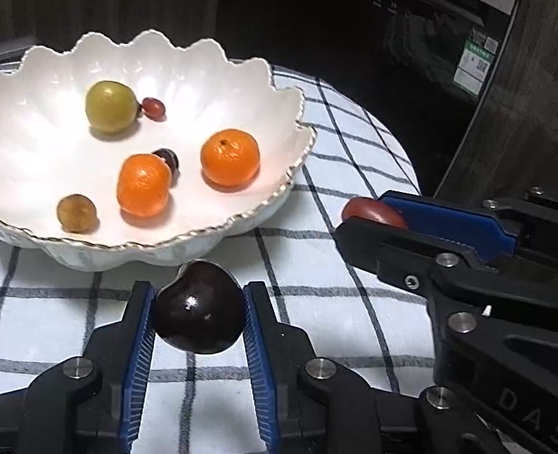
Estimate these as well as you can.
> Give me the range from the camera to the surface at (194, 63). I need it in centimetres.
About 36.8 centimetres.
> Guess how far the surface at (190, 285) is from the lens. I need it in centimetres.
About 11.1 centimetres.
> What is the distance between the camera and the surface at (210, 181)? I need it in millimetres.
About 315 millimetres.
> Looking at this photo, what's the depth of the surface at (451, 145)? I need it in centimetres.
About 54.6 centimetres.
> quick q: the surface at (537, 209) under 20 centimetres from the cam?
Yes.
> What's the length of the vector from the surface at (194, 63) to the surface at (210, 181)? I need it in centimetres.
About 13.8 centimetres.
